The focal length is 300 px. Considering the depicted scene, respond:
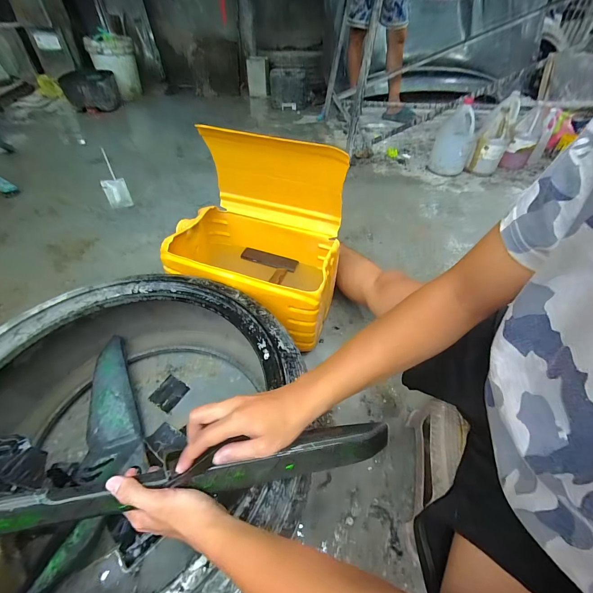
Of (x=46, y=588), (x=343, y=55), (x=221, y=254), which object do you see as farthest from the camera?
(x=343, y=55)

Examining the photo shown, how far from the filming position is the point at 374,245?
1.116 m

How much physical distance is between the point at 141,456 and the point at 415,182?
4.988ft

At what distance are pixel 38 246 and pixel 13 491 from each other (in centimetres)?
96.3

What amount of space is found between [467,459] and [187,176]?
4.954 ft

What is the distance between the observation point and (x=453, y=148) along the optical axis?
1398 mm

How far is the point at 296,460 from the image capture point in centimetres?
35.8

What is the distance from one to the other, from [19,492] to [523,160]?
2.057 m

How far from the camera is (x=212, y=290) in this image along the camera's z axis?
0.599 m

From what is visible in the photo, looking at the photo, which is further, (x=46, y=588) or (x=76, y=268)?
(x=76, y=268)

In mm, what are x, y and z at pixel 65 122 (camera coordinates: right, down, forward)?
(-1419, -1069, 1830)

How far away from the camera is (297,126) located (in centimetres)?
190.6

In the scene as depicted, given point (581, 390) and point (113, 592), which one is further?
point (113, 592)

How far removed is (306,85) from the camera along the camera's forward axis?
7.075ft

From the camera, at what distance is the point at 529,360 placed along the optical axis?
28.6 cm

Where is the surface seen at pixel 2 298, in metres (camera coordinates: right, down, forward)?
(-0.867, 0.005, 0.880)

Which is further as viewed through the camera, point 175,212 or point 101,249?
point 175,212

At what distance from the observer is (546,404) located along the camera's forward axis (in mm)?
266

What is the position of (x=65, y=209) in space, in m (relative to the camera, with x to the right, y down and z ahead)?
(-0.866, -0.325, 1.118)

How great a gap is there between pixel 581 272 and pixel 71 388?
86.5 centimetres

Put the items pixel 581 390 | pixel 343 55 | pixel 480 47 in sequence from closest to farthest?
pixel 581 390
pixel 343 55
pixel 480 47

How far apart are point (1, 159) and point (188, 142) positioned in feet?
2.681

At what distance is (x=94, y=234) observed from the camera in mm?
1051
